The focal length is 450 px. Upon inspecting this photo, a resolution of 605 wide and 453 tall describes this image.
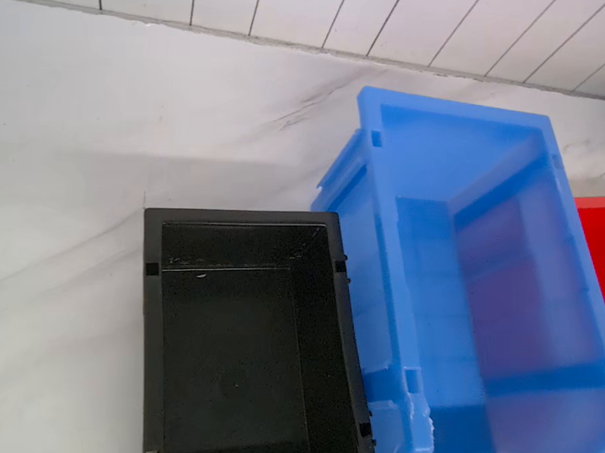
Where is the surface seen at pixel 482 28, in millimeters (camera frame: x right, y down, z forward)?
(170, -176, 449)

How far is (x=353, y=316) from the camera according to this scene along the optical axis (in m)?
0.28

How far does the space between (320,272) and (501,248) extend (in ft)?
0.53

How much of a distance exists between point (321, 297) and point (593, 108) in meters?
0.46

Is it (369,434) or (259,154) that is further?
(259,154)

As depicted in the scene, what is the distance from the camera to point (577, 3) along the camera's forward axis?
1.461 ft

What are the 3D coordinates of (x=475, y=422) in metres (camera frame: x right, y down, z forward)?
(0.134, 0.143, 0.353)

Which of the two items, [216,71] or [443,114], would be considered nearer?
[443,114]

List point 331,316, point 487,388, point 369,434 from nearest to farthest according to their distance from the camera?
point 369,434 < point 331,316 < point 487,388

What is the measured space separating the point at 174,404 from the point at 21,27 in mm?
297

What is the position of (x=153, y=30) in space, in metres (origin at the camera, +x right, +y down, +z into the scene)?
(-0.129, -0.157, 0.386)

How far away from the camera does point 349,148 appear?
29.6cm

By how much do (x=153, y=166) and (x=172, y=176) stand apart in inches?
0.64

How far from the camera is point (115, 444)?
265mm

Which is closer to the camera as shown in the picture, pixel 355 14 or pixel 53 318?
pixel 53 318

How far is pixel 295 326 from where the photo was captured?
1.076 ft

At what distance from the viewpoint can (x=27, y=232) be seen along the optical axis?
0.29 meters

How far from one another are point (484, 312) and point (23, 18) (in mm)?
426

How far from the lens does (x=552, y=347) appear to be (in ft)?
1.02

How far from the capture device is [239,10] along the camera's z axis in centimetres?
38.5

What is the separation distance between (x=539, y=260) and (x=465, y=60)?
0.801ft

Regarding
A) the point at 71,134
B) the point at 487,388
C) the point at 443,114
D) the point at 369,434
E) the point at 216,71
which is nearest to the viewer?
the point at 369,434

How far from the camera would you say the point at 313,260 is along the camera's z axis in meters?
0.30
